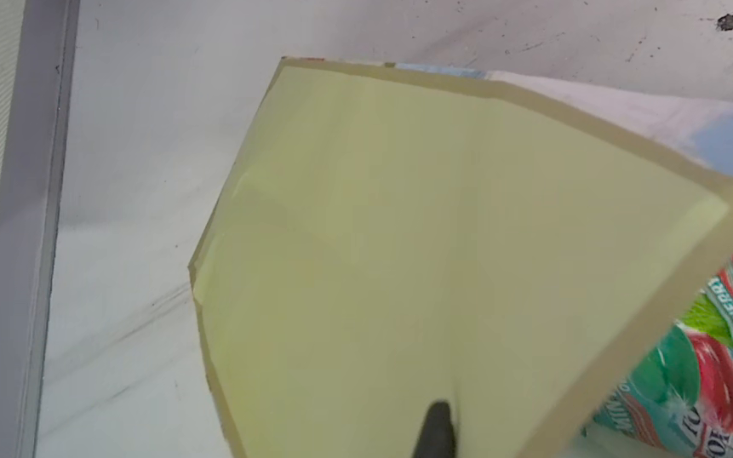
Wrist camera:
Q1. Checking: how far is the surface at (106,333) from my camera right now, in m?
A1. I'd say 0.481m.

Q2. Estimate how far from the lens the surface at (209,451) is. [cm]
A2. The depth is 45.1cm.

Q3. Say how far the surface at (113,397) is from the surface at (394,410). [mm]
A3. The distance is about 416mm.

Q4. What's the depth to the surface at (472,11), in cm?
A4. Estimated at 41.0cm.

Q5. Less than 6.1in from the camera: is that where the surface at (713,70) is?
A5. no

